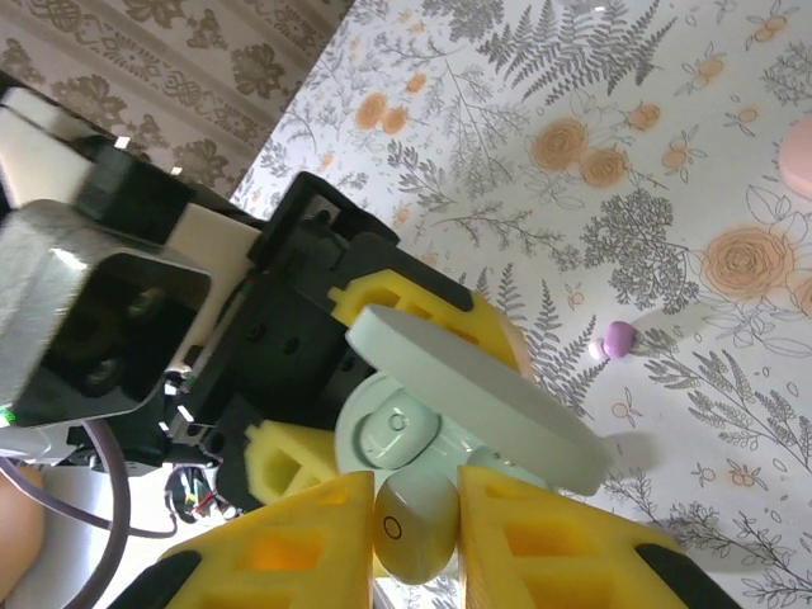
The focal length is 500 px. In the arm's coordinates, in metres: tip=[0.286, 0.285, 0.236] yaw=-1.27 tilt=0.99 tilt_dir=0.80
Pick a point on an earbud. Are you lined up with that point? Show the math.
Earbud: at (401, 428)
Where the gripper would land if lowered vertically: (415, 492)
Error right in the picture ≈ -0.014 m
Error up in the picture ≈ 0.015 m
Picture right, in the arm's axes = (cos(yaw), sin(yaw)) = (cos(-1.27), sin(-1.27)) = (0.296, -0.955)
Picture up, in the arm's axes = (-sin(yaw), cos(yaw)) = (0.955, 0.296)
Move = error right × picture right + error up × picture up = -0.014 × (0.296, -0.955) + 0.015 × (0.955, 0.296) = (0.010, 0.018) m
Target = tip + move = (0.286, 0.285) + (0.010, 0.018) = (0.296, 0.303) m
Distance to move = √(0.010² + 0.018²) = 0.021 m
Lined up (within 0.02 m)? 0.021 ≥ 0.02, so no
